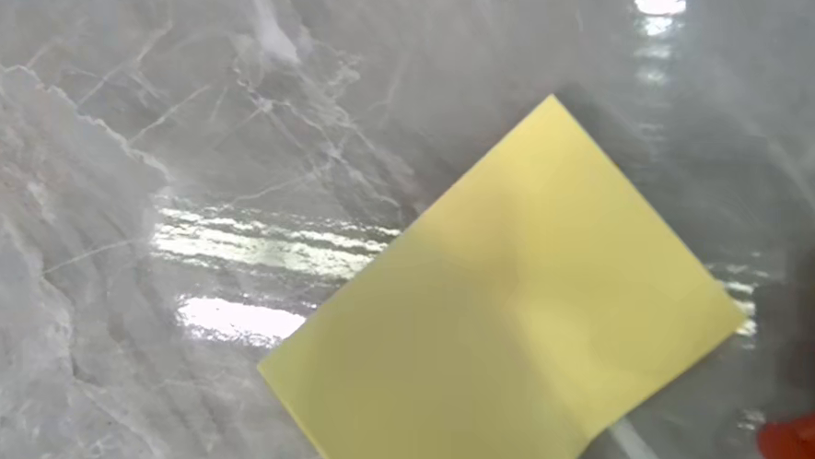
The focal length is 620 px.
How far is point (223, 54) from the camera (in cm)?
14.6
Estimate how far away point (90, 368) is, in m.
0.162
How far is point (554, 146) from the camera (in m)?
0.119
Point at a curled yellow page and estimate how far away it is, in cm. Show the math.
Location: (540, 303)
Endpoints: (394, 243), (584, 448)
Size in pixels = √((584 − 394)² + (448 − 243)²) = 280 px
Actual size ≈ 5.2 cm
Distance = focal length × actual size ÷ size in pixels = 620 × 5.2 ÷ 280 = 11.5 cm
